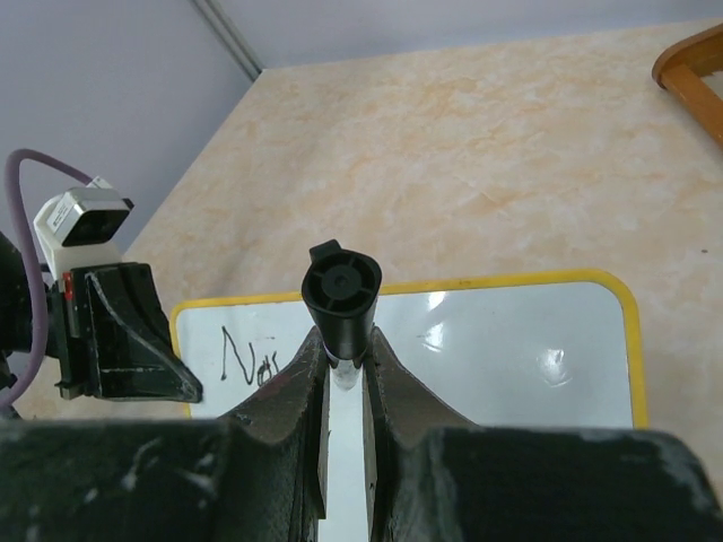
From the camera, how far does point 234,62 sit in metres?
0.857

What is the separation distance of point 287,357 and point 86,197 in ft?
0.630

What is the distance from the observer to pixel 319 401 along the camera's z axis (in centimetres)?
9.3

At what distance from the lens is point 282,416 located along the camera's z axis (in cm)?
8.0

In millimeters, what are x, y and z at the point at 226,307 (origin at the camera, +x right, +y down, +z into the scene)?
(-93, 23, 305)

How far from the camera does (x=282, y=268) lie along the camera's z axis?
0.524 meters

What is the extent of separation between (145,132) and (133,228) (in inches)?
6.54

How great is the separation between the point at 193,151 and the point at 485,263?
0.644 metres

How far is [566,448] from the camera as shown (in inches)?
1.32

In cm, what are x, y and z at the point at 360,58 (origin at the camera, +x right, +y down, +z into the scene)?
(0.0, -34.8, 70.7)

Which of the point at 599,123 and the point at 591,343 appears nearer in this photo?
the point at 591,343

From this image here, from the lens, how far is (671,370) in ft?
0.963

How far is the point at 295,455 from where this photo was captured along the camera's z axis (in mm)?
60

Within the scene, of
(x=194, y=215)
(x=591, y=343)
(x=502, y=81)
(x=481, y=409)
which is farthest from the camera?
(x=194, y=215)

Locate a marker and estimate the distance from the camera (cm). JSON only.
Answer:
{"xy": [342, 287], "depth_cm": 7.8}

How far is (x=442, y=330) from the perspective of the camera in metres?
0.232

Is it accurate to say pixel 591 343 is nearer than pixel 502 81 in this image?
Yes

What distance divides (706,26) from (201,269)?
62.9 centimetres
